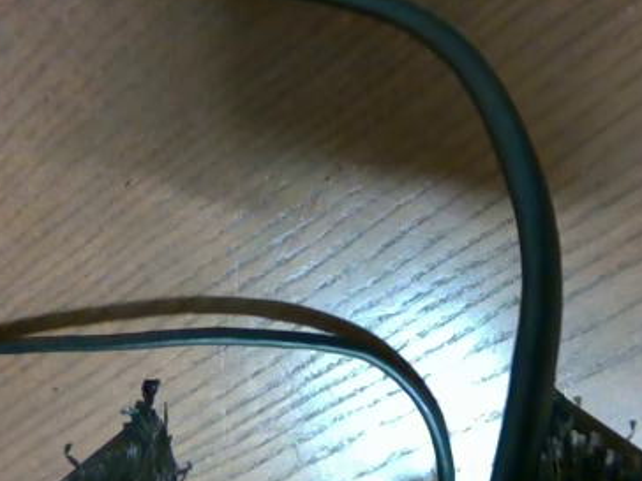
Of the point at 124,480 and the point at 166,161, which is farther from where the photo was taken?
the point at 166,161

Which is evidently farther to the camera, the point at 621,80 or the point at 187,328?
the point at 187,328

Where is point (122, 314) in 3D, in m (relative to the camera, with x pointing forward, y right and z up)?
(0.162, -0.056, -0.021)

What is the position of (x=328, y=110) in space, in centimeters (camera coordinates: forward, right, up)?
(14.0, 0.2, 3.2)

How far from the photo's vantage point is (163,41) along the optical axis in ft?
0.47

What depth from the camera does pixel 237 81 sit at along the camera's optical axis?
0.465 feet

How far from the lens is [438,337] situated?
0.15m

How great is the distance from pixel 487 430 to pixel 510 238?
0.180ft

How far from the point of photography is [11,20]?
14.6cm

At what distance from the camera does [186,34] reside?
0.461 ft

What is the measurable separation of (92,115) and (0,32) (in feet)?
0.10

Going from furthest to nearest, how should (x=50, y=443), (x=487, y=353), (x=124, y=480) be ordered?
(x=50, y=443)
(x=487, y=353)
(x=124, y=480)

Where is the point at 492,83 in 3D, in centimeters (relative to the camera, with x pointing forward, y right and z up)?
(13.3, 4.0, 3.6)

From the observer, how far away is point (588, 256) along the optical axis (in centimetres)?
14.0

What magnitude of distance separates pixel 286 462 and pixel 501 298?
0.08 m

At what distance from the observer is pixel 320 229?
0.15 meters

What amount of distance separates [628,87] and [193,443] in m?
0.15

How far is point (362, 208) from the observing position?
0.14 meters

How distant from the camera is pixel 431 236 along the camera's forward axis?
0.14m

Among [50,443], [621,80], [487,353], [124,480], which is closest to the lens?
[124,480]

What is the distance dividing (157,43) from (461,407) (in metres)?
0.12

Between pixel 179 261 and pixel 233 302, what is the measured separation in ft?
0.06

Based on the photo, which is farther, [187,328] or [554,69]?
[187,328]
